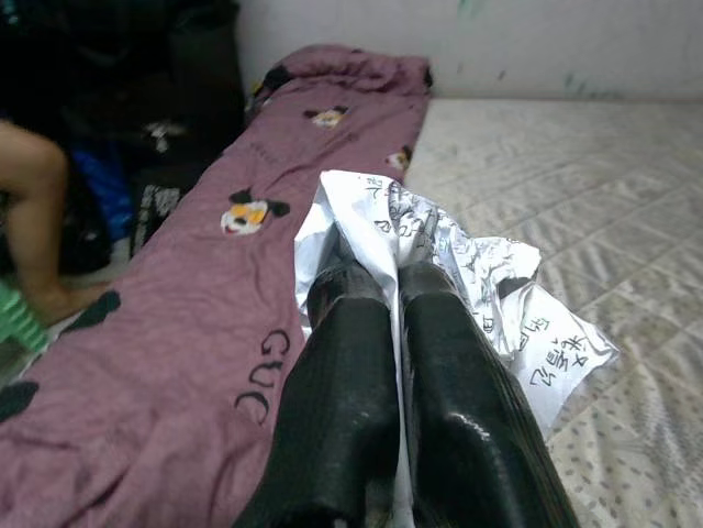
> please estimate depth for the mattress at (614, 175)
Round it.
Maybe 35 in.
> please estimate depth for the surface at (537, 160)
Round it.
Maybe 37 in.
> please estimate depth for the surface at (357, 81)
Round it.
Maybe 48 in.
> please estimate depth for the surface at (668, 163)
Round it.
Maybe 36 in.
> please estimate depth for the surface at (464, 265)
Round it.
Maybe 4 in.
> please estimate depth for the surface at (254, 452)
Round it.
Maybe 16 in.
